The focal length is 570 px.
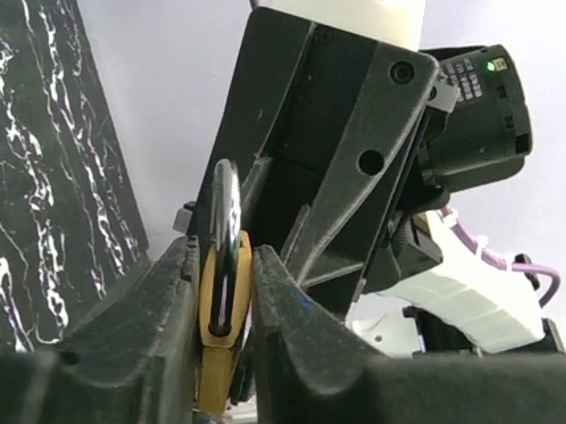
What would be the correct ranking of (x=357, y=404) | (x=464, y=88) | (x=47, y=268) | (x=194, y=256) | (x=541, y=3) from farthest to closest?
(x=541, y=3)
(x=47, y=268)
(x=464, y=88)
(x=194, y=256)
(x=357, y=404)

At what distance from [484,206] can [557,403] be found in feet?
2.618

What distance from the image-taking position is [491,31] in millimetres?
720

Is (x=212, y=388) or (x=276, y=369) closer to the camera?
(x=276, y=369)

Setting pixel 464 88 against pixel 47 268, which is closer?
pixel 464 88

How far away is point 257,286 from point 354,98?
11.1cm

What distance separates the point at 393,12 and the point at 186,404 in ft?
0.541

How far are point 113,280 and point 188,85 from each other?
288 millimetres

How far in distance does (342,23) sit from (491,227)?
0.650 metres

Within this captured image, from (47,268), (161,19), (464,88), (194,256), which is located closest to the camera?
(194,256)

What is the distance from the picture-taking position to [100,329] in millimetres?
86

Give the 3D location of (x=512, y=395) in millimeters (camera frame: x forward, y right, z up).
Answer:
(34, 13, -10)

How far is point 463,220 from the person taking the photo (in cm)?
80.1

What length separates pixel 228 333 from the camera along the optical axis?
0.438ft

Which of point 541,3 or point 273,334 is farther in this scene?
point 541,3

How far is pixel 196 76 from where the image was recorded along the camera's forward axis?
78.5 cm

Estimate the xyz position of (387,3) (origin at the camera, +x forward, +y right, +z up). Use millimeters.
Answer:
(211, 38, 77)

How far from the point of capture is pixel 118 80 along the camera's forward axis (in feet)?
2.602

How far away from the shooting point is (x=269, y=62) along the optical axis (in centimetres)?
19.3

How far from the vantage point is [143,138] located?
0.816 m

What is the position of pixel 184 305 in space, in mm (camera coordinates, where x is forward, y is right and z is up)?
(101, -17, -16)

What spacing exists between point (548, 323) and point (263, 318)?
447 mm

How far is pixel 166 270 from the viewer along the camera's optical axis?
11.7 cm
